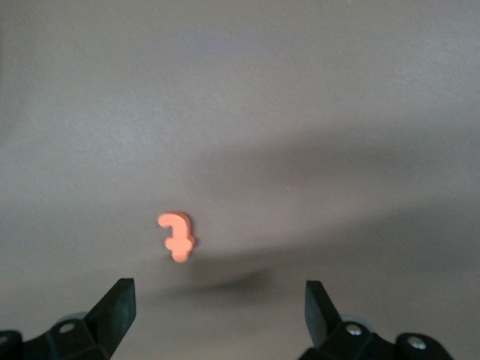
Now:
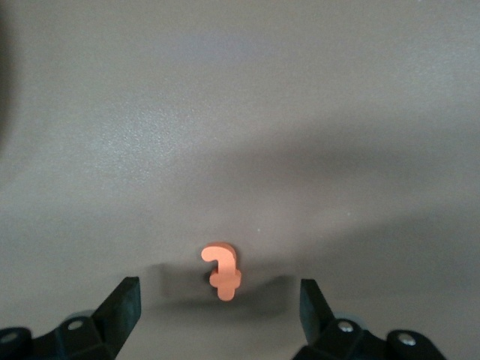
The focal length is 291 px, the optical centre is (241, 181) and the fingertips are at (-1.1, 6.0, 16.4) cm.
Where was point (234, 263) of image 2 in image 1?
[186, 229]
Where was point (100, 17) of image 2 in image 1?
[81, 16]
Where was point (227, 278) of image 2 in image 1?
[180, 242]
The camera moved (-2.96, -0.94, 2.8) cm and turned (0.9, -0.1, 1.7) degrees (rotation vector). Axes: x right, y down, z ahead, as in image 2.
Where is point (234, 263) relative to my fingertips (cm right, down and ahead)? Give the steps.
Same point in image 1: (186, 229)
Lens distortion: small
Corrected for the turn = (186, 229) rotated by (-0.9, 0.1, -1.7) degrees = (188, 235)
Disparity in x = 188 - 234 = -46 px
Pixels from centre = 188 - 241 = -53 px
Depth = (focal length * move right - pixels from centre * move ahead) / disparity = (291 * (-2.96) - (-53) * 2.8) / (-46) = (-861.36 - (-148.4)) / (-46) = -712.96 / (-46) = 15.5 cm
Right of the camera = (x - centre x) * depth / focal length = (234 - 241) * 15.5 / 291 = -0.4 cm
Down from the camera = (y - centre y) * depth / focal length = (263 - 181) * 15.5 / 291 = 4.4 cm
Offset = (right, down, depth) - fingertips = (-0.4, 4.4, 15.5) - (-1.1, 6.0, 16.4) = (0.7, -1.6, -0.9) cm
Would the fingertips close on that exact spot? maybe
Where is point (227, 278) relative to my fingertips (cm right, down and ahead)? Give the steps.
Same point in image 1: (180, 242)
Lens distortion: small
Corrected for the turn = (180, 242) rotated by (-0.9, 0.1, -1.7) degrees = (182, 249)
Disparity in x = 182 - 227 = -45 px
Pixels from centre = 182 - 241 = -59 px
Depth = (focal length * move right - pixels from centre * move ahead) / disparity = (291 * (-2.96) - (-59) * 2.8) / (-45) = (-861.36 - (-165.2)) / (-45) = -696.16 / (-45) = 15.5 cm
Right of the camera = (x - centre x) * depth / focal length = (227 - 241) * 15.5 / 291 = -0.7 cm
Down from the camera = (y - centre y) * depth / focal length = (278 - 181) * 15.5 / 291 = 5.2 cm
Offset = (right, down, depth) - fingertips = (-0.7, 5.2, 15.5) - (-1.1, 6.0, 16.4) = (0.4, -0.8, -0.9) cm
Would the fingertips close on that exact spot? yes
